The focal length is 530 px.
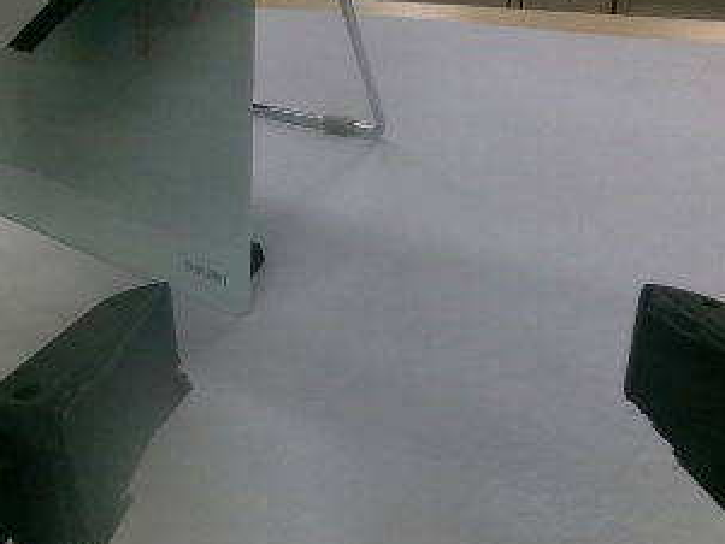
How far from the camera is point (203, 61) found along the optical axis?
0.562ft

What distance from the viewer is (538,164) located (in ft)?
0.859

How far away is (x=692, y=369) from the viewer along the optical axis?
70 millimetres

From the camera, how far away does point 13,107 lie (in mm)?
235

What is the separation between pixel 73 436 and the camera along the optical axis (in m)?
0.064

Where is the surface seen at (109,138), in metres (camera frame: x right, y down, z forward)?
(-0.102, -0.054, 0.208)

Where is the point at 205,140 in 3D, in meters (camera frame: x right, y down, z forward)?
(-0.055, -0.046, 0.182)

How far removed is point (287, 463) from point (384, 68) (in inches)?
11.33

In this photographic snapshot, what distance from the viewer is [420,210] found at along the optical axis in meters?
0.243

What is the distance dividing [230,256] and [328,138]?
131 millimetres

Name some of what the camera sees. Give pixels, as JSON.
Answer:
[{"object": "thin wire stand", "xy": [364, 73]}]

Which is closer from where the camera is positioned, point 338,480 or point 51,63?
point 338,480

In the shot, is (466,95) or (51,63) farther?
(466,95)

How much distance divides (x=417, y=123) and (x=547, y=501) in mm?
219

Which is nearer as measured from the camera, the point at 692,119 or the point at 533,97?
the point at 692,119

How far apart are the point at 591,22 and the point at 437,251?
0.447 metres

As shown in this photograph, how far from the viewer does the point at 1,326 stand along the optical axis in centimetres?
21.0

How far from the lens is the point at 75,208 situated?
23.5 cm
